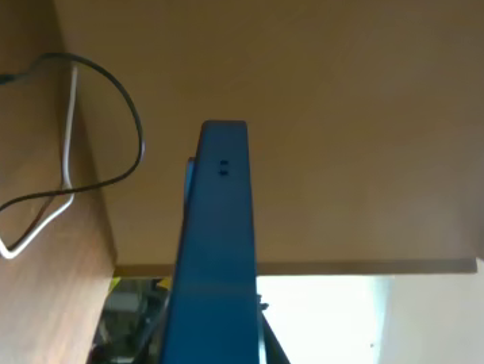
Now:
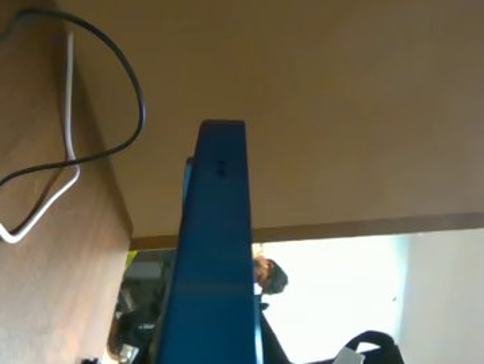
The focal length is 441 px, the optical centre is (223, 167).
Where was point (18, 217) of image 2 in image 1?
[14, 235]
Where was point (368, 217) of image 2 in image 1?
[344, 257]
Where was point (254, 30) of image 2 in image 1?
[246, 77]
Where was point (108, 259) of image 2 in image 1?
[93, 283]
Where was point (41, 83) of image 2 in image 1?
[45, 112]
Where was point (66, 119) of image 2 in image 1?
[65, 147]
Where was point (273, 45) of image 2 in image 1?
[262, 91]
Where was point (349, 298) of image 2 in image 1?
[326, 342]
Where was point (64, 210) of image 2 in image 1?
[56, 232]
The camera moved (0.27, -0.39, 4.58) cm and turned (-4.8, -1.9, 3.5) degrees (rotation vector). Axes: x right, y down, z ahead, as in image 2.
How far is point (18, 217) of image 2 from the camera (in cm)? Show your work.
Match in image 1: (14, 235)
Lens distortion: small
Without the rotation = (14, 235) rotated by (4.8, 1.9, -3.5) degrees = (37, 209)
Disparity in x = 37 - 18 = 19 px
Pixels from centre = 37 - 223 = -186 px
Depth = (focal length × move right - pixels from centre × move ahead) / disparity = (441 × 0.27 - (-186) × 4.58) / 19 = (119.07 - (-851.88)) / 19 = 970.95 / 19 = 51.1 cm
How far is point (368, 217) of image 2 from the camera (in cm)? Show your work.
Match in image 1: (344, 257)
Lens distortion: small
Without the rotation = (344, 257) rotated by (4.8, 1.9, -3.5) degrees = (362, 212)
Disparity in x = 362 - 368 = -6 px, too small to triangulate
Depth ≈ 91.1 cm
